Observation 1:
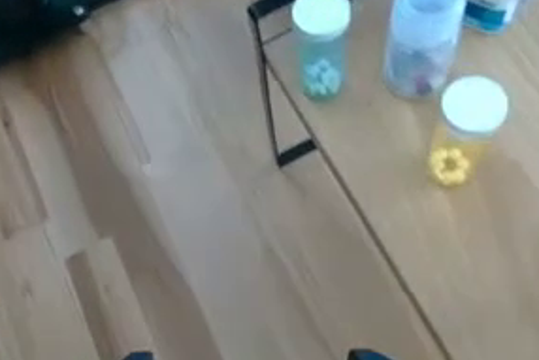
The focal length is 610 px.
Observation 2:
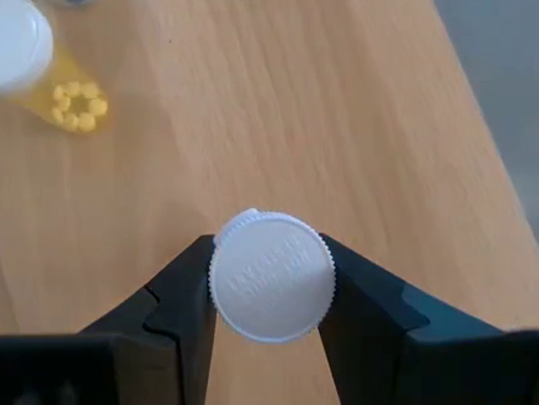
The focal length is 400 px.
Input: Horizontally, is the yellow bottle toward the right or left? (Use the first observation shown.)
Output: right
